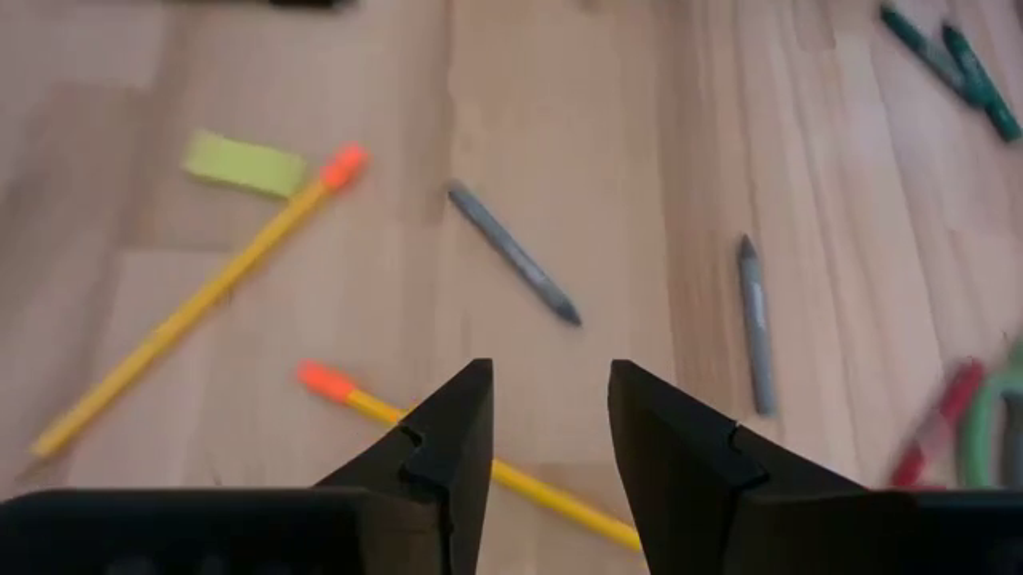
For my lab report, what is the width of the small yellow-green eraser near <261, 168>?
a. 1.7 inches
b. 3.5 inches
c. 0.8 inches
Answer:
c. 0.8 inches
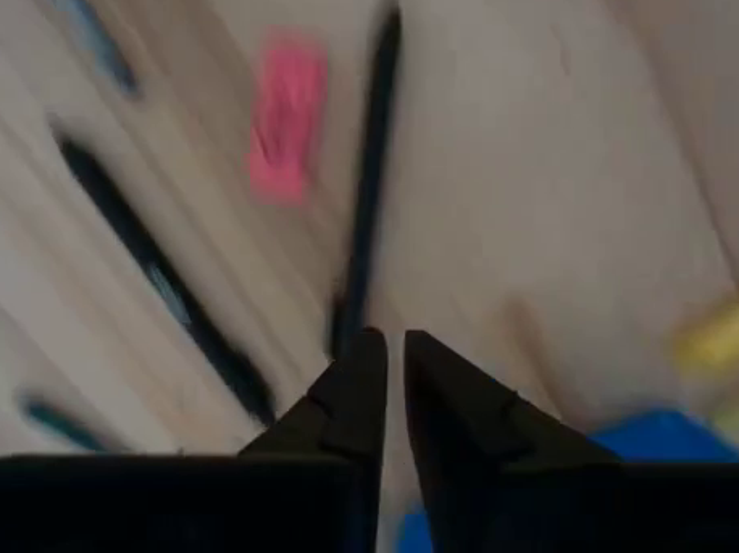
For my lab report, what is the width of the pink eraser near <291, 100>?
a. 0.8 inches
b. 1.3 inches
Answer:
a. 0.8 inches
